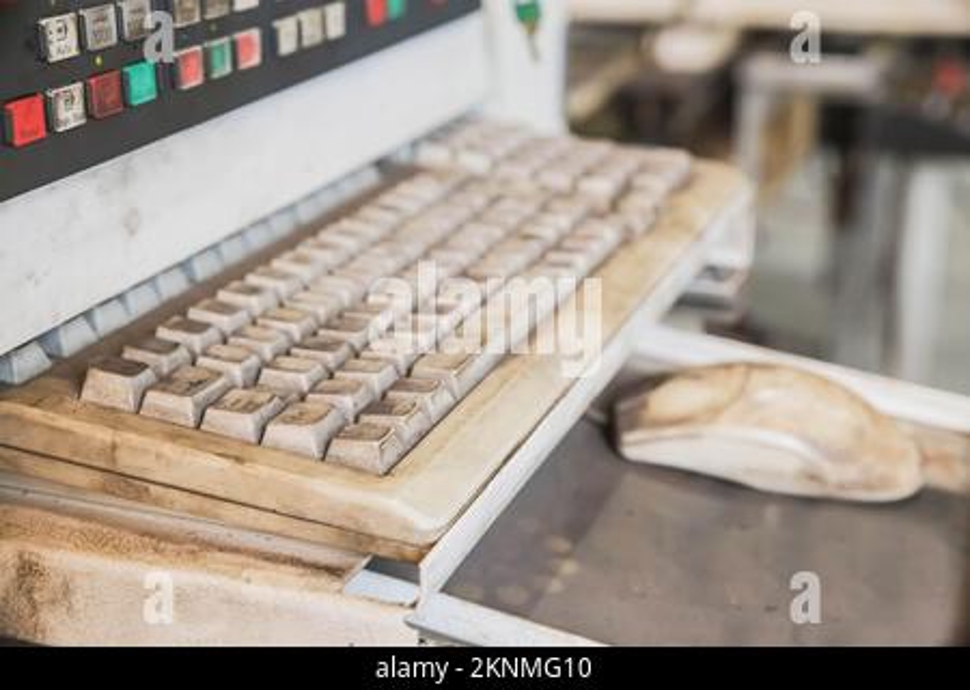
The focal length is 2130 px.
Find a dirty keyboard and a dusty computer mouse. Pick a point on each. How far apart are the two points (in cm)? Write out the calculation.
Dirty keyboard: pixel (393, 298), depth ≈ 65.9 cm
Dusty computer mouse: pixel (770, 434), depth ≈ 65.2 cm
Gap in the image plane ≈ 12.3 cm
Depth gap = 65.9 - 65.2 = 0.7 cm
Straight-line distance = sqrt(gap in the image plane^2 + depth gap^2) = sqrt(12.3^2 + 0.7^2) = 12.3 cm
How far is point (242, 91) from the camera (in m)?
0.68
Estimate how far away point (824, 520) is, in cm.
64.8
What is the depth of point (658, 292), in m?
0.71
